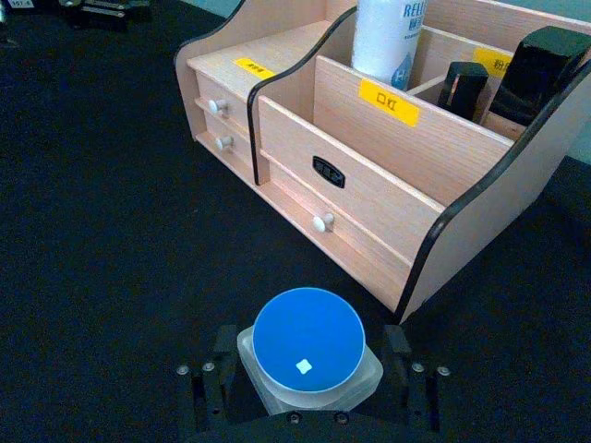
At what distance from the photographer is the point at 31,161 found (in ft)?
1.178

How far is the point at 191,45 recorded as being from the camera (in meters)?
0.323

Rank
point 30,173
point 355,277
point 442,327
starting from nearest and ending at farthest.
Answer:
point 442,327
point 355,277
point 30,173

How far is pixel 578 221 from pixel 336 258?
20.6cm

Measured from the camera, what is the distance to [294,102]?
11.43 inches

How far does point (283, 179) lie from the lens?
30.4cm

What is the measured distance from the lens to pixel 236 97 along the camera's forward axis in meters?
0.286

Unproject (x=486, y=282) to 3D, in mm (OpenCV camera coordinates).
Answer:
(136, 43, 254)

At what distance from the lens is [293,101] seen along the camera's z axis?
11.38 inches

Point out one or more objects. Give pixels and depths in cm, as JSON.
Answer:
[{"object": "blue-lidded jar", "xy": [308, 340], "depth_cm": 17.1}]

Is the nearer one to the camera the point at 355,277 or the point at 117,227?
the point at 355,277

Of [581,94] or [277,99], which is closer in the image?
[581,94]

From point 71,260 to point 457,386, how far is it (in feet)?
0.913

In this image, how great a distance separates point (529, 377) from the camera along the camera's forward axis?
21.0 centimetres

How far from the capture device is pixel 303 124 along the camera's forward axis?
238 mm

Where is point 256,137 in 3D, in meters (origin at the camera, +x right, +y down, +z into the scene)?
(-0.029, -0.066, 0.285)

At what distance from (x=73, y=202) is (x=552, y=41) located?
361mm

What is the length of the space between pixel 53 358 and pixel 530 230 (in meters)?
0.352
